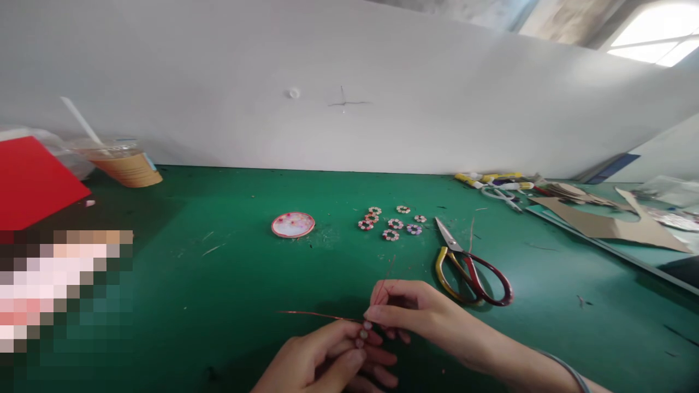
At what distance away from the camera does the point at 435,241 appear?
12.56 inches

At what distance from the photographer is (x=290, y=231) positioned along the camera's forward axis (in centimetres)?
30.0

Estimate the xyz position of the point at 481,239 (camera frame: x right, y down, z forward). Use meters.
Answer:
(0.277, 0.116, 0.350)

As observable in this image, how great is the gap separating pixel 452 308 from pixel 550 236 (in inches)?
16.74

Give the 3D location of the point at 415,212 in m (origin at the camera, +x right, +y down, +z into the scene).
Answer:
(0.157, 0.050, 0.392)

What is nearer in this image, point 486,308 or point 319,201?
point 486,308

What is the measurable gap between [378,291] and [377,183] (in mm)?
379

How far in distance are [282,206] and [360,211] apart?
170 millimetres

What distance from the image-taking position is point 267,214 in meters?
0.341

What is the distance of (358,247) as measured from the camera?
289 mm

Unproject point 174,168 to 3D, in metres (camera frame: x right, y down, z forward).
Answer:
(-0.484, -0.103, 0.472)

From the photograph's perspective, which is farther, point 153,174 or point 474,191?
point 474,191

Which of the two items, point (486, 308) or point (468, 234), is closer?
point (486, 308)

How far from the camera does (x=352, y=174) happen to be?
53.6cm

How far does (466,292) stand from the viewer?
23.6cm

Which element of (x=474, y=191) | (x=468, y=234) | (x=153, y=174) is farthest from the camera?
(x=474, y=191)

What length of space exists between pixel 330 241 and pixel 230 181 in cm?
34.9

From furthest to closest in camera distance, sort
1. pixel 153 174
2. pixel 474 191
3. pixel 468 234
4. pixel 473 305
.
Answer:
pixel 474 191
pixel 153 174
pixel 468 234
pixel 473 305

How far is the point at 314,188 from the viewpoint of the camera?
0.442m

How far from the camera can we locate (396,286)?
0.575 feet

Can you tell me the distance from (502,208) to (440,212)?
0.658 ft

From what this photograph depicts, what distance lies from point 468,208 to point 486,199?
11.4 centimetres

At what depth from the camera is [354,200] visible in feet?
1.355
